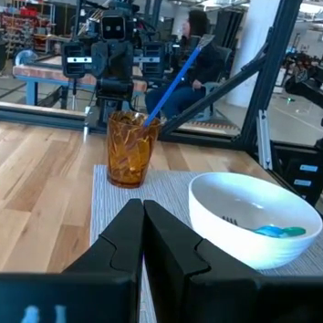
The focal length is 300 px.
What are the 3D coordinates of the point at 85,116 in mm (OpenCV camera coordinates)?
(-220, -130, 830)

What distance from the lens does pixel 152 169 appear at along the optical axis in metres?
0.625

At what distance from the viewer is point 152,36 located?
57.1 centimetres

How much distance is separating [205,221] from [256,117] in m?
0.539

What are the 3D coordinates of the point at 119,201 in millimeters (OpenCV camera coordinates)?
(-69, 65, 479)

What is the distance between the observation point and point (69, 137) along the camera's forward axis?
0.719 metres

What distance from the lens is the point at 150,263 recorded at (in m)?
0.089

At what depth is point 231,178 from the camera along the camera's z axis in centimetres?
43.8

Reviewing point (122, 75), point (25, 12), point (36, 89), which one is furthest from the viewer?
point (25, 12)

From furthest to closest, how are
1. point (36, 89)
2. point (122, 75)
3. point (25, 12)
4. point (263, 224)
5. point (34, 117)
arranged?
point (25, 12) → point (36, 89) → point (34, 117) → point (122, 75) → point (263, 224)

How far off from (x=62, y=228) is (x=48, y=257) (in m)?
0.059

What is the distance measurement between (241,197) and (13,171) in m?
0.389

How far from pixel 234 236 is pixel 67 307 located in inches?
12.32

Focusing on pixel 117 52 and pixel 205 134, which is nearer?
pixel 117 52

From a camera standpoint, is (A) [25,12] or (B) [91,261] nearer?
(B) [91,261]

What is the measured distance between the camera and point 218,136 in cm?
88.0

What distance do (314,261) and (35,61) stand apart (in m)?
2.147

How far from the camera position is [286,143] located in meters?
0.930

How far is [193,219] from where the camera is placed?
0.371 m

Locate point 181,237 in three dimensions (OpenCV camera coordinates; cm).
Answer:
(0.5, 1.9, 7.6)

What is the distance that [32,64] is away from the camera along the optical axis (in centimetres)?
193.6

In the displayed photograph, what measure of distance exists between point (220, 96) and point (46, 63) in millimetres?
1696

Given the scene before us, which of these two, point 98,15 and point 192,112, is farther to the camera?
point 192,112
